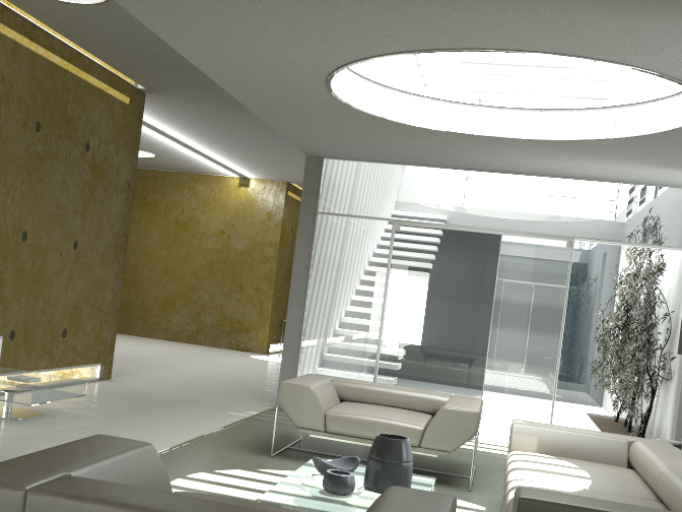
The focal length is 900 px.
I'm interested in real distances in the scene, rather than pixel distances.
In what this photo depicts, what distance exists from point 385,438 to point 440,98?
333 cm

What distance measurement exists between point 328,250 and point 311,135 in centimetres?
157

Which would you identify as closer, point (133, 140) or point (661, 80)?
point (661, 80)

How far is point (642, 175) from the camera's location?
853 cm

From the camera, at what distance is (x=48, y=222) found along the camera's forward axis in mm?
8344

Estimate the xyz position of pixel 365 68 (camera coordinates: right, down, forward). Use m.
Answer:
(0.18, -1.40, 6.82)

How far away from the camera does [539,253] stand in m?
9.09

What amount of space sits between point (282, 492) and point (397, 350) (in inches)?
184

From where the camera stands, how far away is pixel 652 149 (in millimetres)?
7324

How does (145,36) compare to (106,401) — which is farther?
(106,401)

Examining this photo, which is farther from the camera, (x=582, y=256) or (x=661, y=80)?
(x=582, y=256)

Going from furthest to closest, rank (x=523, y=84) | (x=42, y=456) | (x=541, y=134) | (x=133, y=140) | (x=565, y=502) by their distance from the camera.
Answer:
1. (x=133, y=140)
2. (x=541, y=134)
3. (x=523, y=84)
4. (x=565, y=502)
5. (x=42, y=456)

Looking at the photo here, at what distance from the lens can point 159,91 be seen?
1008cm

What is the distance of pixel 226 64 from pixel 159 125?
6.58m

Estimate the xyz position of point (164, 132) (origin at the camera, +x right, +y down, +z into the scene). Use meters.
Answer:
(-2.54, -1.78, 12.90)

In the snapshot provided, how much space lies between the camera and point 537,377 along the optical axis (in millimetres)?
9016

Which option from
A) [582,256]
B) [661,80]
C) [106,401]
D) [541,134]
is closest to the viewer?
[661,80]

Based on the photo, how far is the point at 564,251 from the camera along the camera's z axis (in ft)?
29.7

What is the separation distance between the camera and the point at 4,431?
20.6 feet

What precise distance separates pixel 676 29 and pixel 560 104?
285 cm

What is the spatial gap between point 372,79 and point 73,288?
394 centimetres

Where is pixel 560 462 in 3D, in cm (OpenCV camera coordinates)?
(131, 124, 548)

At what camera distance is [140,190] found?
17545 mm
